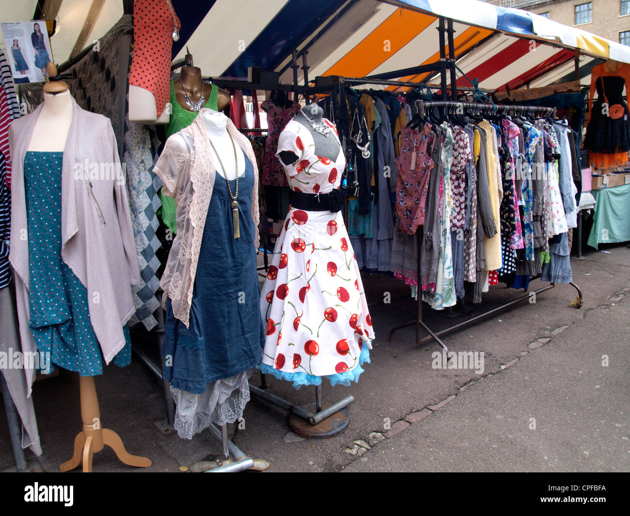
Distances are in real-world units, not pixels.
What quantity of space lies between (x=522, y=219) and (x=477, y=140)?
0.98m

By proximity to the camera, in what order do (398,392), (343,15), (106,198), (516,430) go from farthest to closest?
1. (343,15)
2. (398,392)
3. (516,430)
4. (106,198)

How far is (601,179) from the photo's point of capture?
6.64 metres

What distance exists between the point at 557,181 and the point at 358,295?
288 cm

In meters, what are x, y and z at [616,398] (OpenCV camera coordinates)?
(2.11, 0.98, 3.13)

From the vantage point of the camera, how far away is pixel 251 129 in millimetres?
4836

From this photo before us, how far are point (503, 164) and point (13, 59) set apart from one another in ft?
11.9

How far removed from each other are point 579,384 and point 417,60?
4278mm

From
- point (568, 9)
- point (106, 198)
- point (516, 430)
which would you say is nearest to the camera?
point (106, 198)

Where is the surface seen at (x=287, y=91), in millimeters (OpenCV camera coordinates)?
(-274, -1641, 4383)

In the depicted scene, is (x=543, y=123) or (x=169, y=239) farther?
(x=543, y=123)

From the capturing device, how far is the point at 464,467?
245cm

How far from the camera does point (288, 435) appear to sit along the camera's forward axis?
9.16ft

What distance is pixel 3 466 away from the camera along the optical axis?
2.55m

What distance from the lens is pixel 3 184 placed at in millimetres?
2234

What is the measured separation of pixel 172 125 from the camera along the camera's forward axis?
108 inches

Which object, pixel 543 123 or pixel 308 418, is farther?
pixel 543 123

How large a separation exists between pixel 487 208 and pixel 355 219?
3.81 ft

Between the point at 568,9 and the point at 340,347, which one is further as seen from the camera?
the point at 568,9

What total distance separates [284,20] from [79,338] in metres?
3.05

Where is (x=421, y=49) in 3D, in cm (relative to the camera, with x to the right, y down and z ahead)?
(132, -257, 549)

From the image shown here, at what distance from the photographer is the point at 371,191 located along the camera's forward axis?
411 cm

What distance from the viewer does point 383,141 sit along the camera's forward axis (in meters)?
4.11
